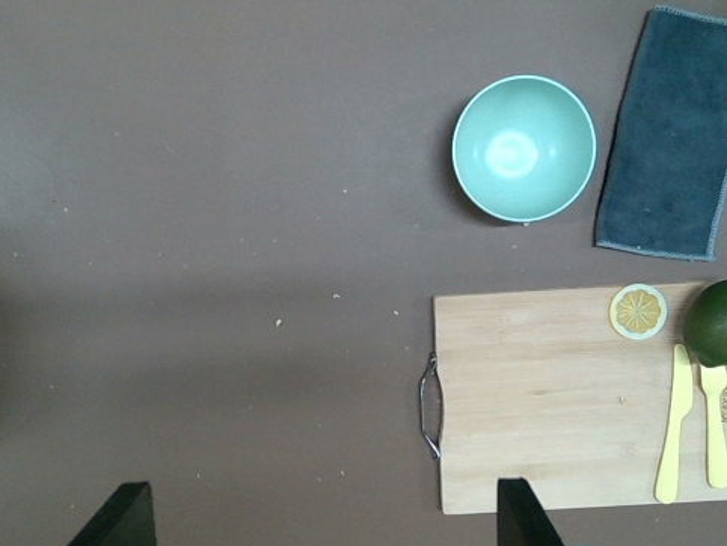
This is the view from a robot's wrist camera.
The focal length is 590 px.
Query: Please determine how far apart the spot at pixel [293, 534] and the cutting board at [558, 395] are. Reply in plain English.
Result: A straight line from the spot at pixel [293, 534] to the cutting board at [558, 395] would be 32.3 cm long.
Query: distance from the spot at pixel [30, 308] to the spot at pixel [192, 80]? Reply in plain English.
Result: The spot at pixel [192, 80] lies at a distance from the spot at pixel [30, 308] of about 29.0 cm.
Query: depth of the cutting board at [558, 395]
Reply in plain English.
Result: The camera depth at the cutting board at [558, 395] is 60.3 cm.
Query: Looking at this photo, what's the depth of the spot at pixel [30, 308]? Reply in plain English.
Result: The picture puts the spot at pixel [30, 308] at a depth of 60.7 cm.
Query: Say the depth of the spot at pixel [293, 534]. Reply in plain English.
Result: The spot at pixel [293, 534] lies at roughly 63.5 cm from the camera.
